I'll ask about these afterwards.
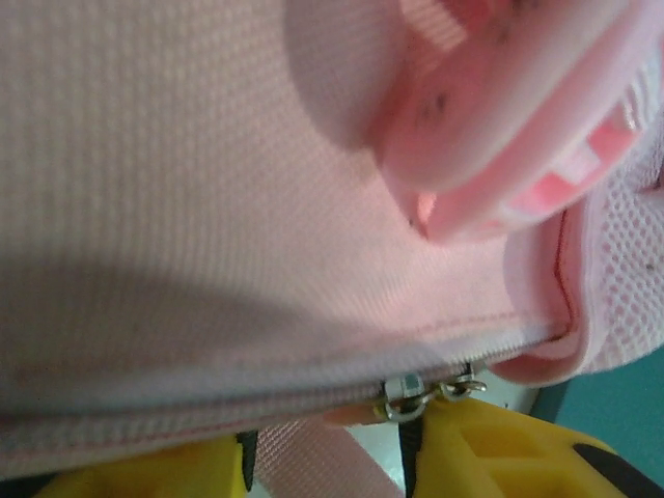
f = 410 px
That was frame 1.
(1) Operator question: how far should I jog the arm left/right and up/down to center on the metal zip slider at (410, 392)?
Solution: Right: 1.5 centimeters, up: 1.6 centimeters
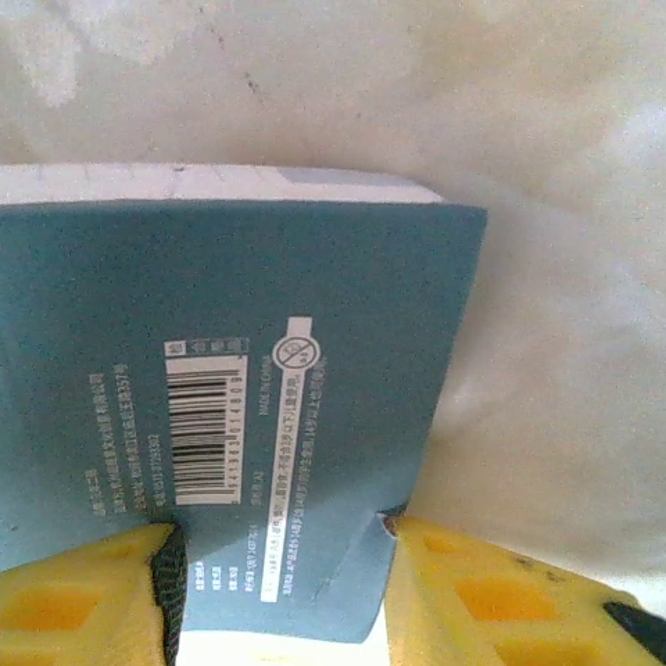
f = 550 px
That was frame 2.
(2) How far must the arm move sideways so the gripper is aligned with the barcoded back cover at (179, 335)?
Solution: Left: 1.2 centimeters
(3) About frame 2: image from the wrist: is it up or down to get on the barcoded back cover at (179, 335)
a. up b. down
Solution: a
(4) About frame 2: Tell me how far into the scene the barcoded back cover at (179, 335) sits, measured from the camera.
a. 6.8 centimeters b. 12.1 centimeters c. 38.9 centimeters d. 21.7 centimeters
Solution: a
